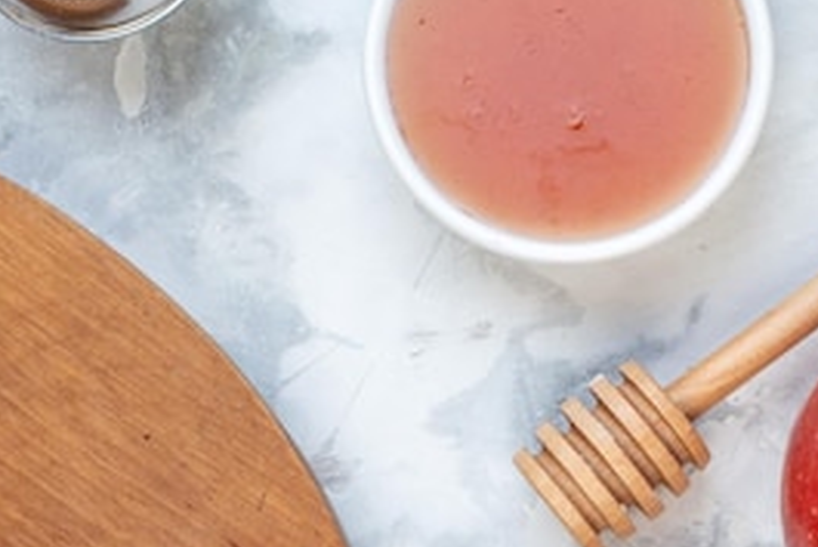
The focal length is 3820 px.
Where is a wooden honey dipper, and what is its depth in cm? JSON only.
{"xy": [665, 415], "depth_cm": 76.0}
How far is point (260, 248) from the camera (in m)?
0.785
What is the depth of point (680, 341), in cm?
78.6
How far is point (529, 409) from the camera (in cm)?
78.5
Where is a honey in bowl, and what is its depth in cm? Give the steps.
Location: (566, 60)
Edges: (390, 91), (745, 29)
Size in pixels = √((745 − 390)² + (91 − 29)²) = 360 px
Physical size ≈ 7.2 cm
Depth = focal length × physical size ÷ size in pixels = 3820 × 7.2 ÷ 360 = 76.4 cm
